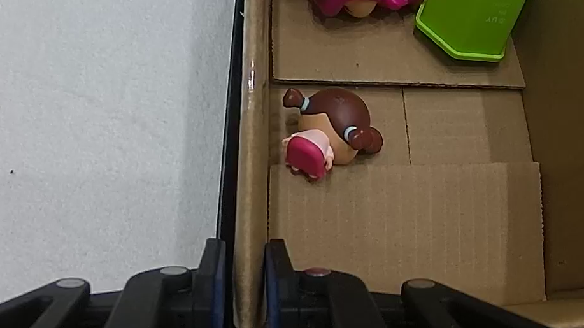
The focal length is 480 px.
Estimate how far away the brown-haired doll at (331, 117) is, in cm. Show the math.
True size ≈ 3.2 cm
Edges: (330, 87), (333, 163)
Apparent size = √((333 - 330)² + (163 - 87)²) = 76 px
Distance from the camera = focal length × true size / apparent size = 480 × 3.2 / 76 = 20.2 cm
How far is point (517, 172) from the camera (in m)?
0.20
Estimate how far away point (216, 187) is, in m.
0.22
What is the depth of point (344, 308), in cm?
8.2
